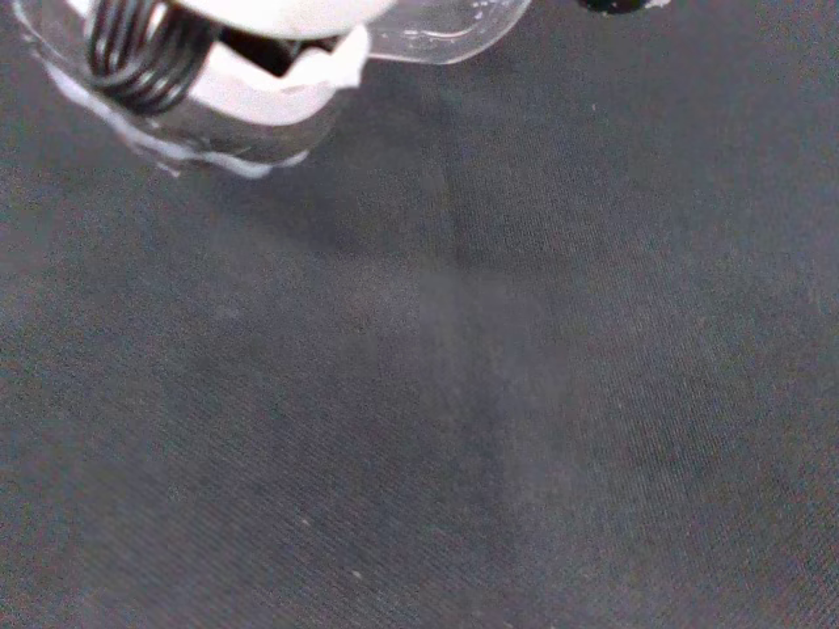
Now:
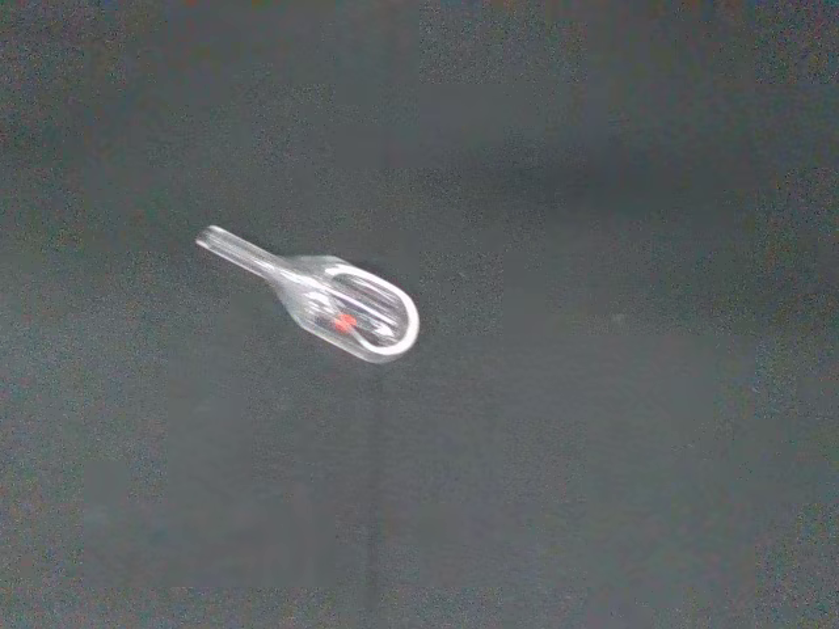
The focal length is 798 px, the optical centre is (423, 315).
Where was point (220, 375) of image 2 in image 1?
[37, 242]
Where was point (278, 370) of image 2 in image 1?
[195, 238]
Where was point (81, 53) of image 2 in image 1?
out of view
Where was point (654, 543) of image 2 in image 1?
out of view
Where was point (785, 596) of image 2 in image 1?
out of view
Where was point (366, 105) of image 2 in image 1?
out of view
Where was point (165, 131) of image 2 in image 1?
out of view
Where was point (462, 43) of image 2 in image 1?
out of view
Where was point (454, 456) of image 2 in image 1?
[657, 432]
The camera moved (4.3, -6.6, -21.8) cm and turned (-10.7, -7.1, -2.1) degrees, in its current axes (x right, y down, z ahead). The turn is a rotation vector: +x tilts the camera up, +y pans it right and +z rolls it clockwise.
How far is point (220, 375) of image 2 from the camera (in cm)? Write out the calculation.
Same point in image 1: (37, 242)
Lens distortion: small
Without the rotation = (37, 242) rotated by (10.7, 7.1, 2.1) degrees = (147, 83)
Disparity in y = 83 - 375 = -292 px
Pixels from centre = 83 - 315 = -232 px
Depth = (focal length * move down - pixels from centre * move ahead) / disparity = (798 * (-6.6) - (-232) * (-21.8)) / (-292) = (-5266.8 - 5057.6) / (-292) = -10324.4 / (-292) = 35.4 cm
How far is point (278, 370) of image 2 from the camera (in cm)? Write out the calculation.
Same point in image 1: (195, 238)
Lens distortion: small
Without the rotation = (195, 238) rotated by (10.7, 7.1, 2.1) degrees = (298, 80)
Disparity in y = 80 - 370 = -290 px
Pixels from centre = 80 - 315 = -235 px
Depth = (focal length * move down - pixels from centre * move ahead) / disparity = (798 * (-6.6) - (-235) * (-21.8)) / (-290) = (-5266.8 - 5123) / (-290) = -10389.8 / (-290) = 35.8 cm
